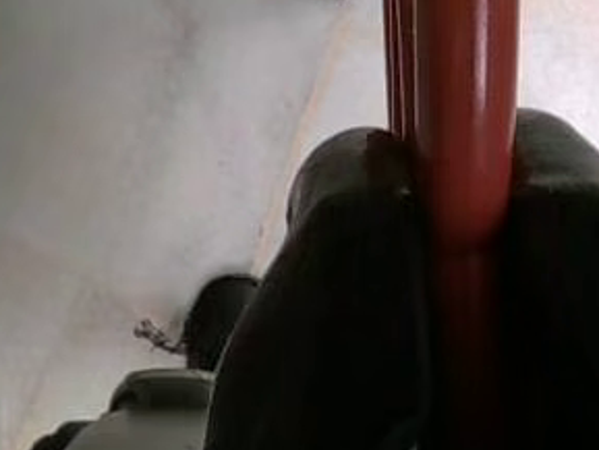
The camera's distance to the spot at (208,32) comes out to 633 millimetres.
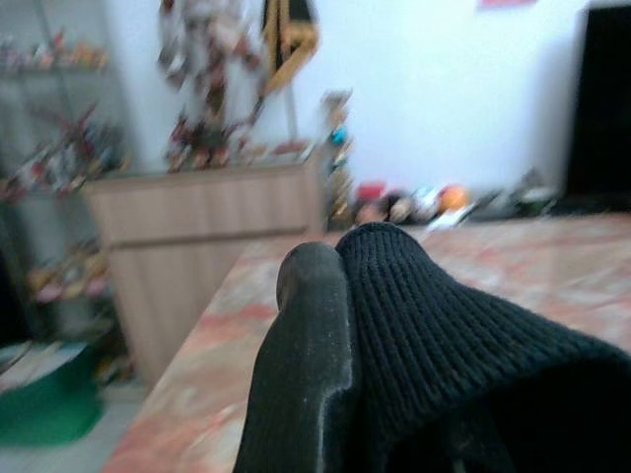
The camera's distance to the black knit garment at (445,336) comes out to 61 millimetres.
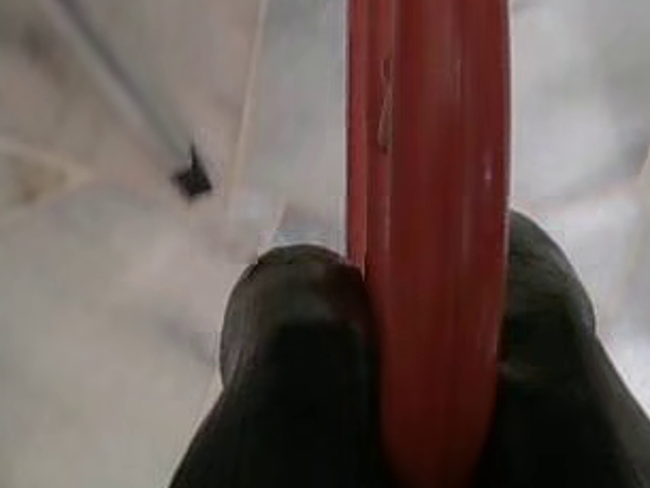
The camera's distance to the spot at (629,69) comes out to 658 millimetres.
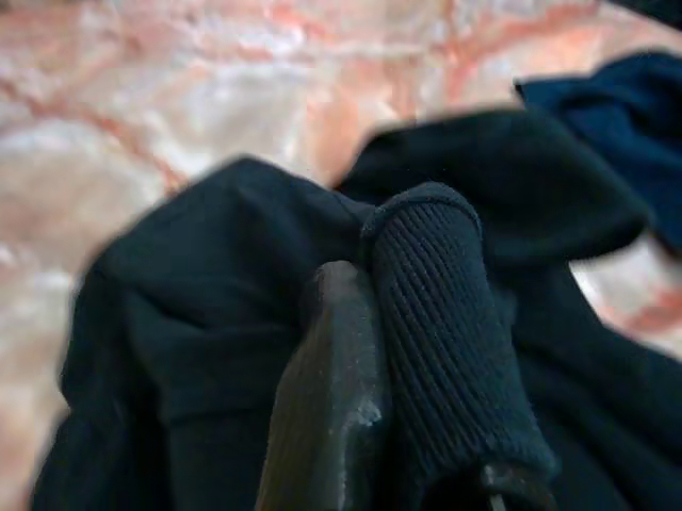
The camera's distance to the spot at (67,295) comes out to 251 millimetres.
